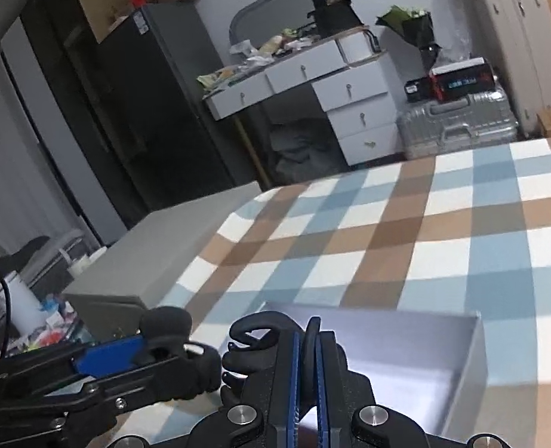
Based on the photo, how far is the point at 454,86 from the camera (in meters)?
1.205

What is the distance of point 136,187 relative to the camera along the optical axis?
264.2cm

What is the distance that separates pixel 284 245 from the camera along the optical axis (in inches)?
21.47

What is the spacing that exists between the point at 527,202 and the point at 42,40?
10.688 feet

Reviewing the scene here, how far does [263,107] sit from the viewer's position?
2267mm

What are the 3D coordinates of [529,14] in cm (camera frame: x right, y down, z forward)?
(98.7, -87.3, 103.4)

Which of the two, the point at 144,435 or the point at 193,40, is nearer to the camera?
the point at 144,435

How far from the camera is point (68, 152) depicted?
2.732 m

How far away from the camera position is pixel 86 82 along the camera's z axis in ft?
7.574

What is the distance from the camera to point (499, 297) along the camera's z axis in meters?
0.265

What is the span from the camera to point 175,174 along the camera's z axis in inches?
92.44

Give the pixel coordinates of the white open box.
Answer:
(464, 370)

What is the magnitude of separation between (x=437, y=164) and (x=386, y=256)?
244 mm

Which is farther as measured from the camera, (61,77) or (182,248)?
(61,77)

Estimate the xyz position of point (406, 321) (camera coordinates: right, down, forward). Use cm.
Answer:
(8.6, 6.4, 22.8)

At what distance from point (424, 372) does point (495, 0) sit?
1514 mm

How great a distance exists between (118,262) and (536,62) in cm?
163.1

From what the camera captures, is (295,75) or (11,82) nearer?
(295,75)
